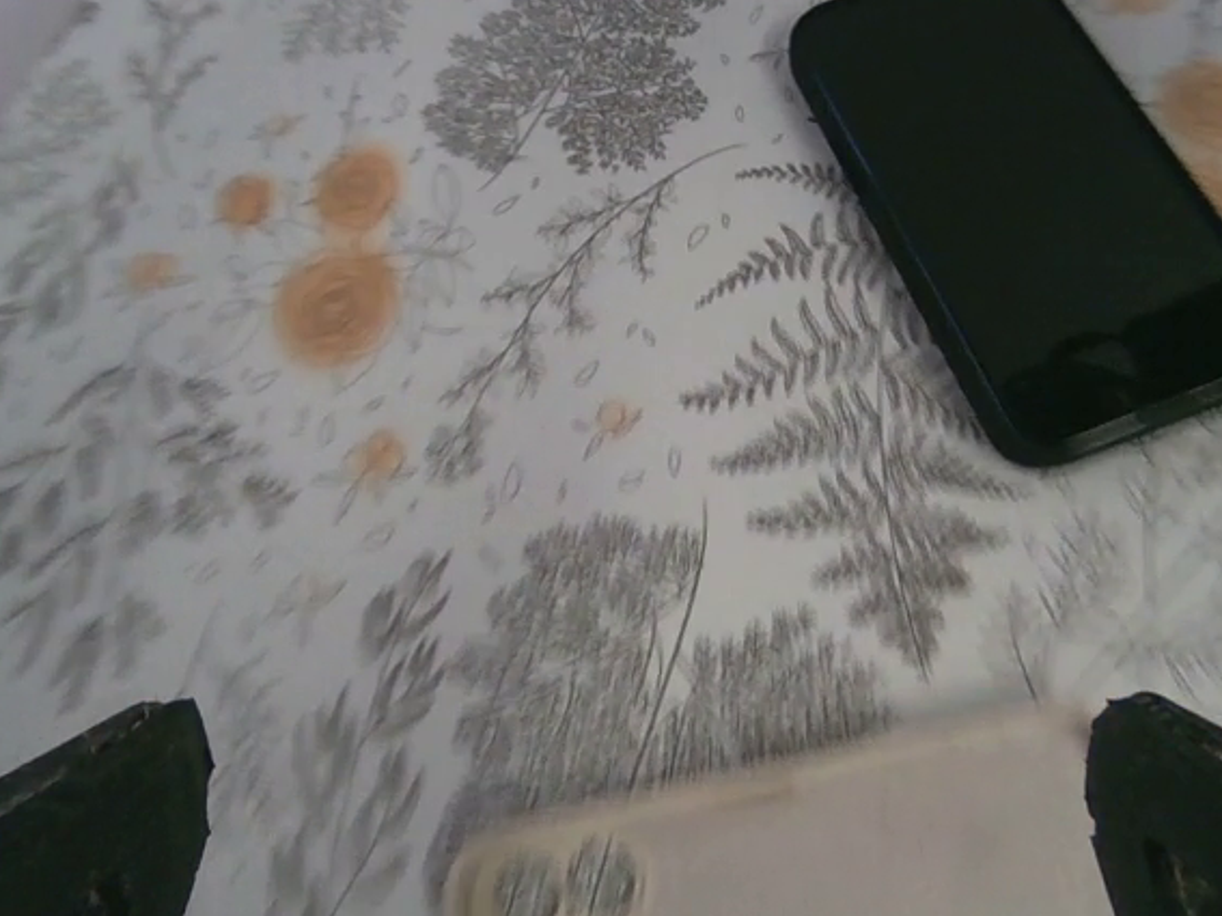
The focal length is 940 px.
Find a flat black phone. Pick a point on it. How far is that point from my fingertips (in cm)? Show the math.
Where the fingertips would meet: pixel (644, 750), depth ≈ 9.5 cm
Flat black phone: pixel (1039, 201), depth ≈ 24.2 cm
Forward = object depth - fingertip depth = 24.2 - 9.5 = 14.7 cm
Right of the fingertips ≈ 10.6 cm
Down from the fingertips ≈ -9.0 cm
Straight-line distance = sqrt(forward^2 + right^2 + down^2) = sqrt(14.7^2 + 10.6^2 + (-9.0)^2) = 20.2 cm
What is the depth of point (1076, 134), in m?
0.247
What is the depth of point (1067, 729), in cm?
20.5
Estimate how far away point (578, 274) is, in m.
0.268
